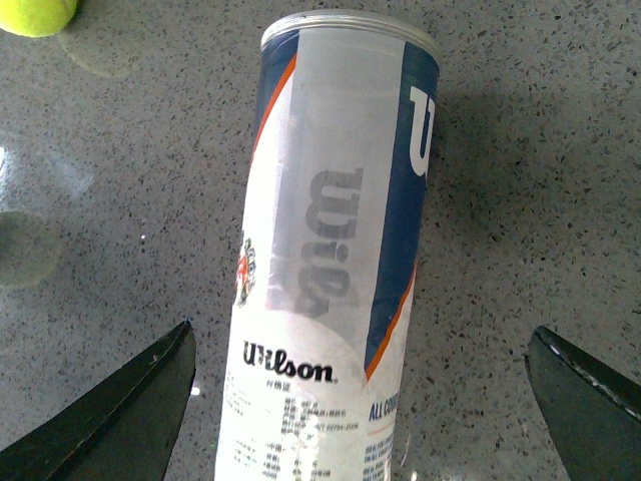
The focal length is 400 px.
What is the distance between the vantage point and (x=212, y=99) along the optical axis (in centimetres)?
23.2

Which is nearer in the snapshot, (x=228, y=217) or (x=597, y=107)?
(x=597, y=107)

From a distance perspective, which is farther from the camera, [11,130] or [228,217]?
[11,130]

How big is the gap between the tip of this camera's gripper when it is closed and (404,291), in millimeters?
38

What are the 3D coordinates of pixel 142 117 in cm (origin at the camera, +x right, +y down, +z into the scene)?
(-11.4, -8.2, 25.5)

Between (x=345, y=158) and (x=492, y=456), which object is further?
(x=492, y=456)

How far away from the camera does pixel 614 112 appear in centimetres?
15.7

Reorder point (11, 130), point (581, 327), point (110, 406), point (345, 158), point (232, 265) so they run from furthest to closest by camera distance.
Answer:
1. point (11, 130)
2. point (232, 265)
3. point (581, 327)
4. point (345, 158)
5. point (110, 406)

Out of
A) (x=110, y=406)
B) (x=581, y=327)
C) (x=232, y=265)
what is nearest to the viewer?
(x=110, y=406)

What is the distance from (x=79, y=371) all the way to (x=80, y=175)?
0.430 feet

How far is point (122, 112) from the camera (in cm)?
26.2

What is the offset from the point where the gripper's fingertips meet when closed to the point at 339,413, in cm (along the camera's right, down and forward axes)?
(-0.2, 3.0, 2.4)

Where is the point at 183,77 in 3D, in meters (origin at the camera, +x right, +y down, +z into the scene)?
(-0.084, -0.103, 0.243)

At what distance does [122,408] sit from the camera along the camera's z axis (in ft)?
0.229

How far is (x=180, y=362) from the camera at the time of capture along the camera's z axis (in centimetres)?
9.1

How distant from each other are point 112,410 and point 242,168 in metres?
0.168

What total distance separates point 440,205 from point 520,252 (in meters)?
0.039

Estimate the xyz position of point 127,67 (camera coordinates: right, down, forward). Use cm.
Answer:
(-12.9, -11.8, 26.3)

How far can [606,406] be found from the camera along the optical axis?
0.074 m

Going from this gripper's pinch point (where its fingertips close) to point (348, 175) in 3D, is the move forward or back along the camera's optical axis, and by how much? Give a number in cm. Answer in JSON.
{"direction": "forward", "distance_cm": 2.2}

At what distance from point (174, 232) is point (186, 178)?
0.108ft

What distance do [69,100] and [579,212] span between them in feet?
1.062

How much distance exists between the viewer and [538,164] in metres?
0.166

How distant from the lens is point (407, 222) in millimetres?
129

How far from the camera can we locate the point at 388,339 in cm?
12.9

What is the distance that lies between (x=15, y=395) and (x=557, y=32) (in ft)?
1.277

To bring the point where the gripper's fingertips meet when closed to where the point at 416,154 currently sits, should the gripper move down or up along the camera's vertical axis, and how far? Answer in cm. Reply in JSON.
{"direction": "up", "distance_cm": 5.2}
